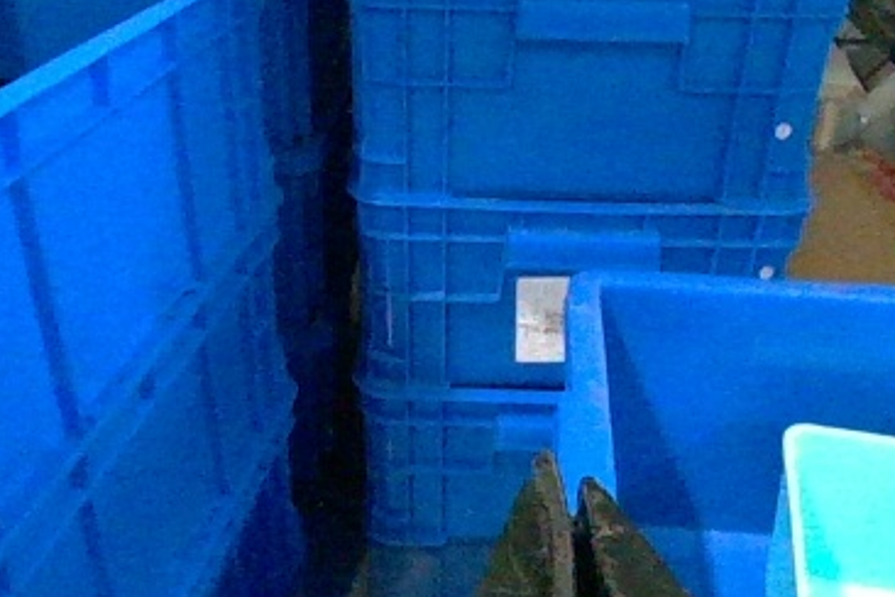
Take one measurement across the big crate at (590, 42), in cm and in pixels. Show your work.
True size ≈ 29.1 cm
Edge pixels: (353, 31), (827, 54)
Size in pixels = √((827 − 353)² + (54 − 31)²) = 475 px
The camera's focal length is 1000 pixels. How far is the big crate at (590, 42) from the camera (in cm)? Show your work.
Depth = focal length × true size / size in pixels = 1000 × 29.1 / 475 = 61.3 cm
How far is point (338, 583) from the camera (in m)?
0.77
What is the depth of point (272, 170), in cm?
61.9
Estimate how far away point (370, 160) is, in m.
0.63
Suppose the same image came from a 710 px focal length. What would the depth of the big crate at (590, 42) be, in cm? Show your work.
Depth = focal length × true size / size in pixels = 710 × 29.1 / 475 = 43.5 cm
